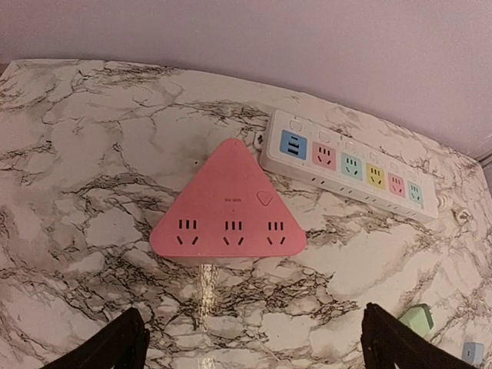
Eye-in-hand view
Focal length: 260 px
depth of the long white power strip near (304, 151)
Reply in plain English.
The estimated depth of the long white power strip from the camera is 30.4 cm.
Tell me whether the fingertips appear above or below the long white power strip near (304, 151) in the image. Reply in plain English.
The fingertips appear below the long white power strip near (304, 151) in the image.
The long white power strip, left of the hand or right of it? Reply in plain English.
Aligning the TCP with the long white power strip requires a shift to the right.
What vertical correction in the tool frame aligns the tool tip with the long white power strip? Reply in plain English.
To bring the jaws onto the long white power strip vertically in the wrist view, the gripper should travel 0.2 cm up.
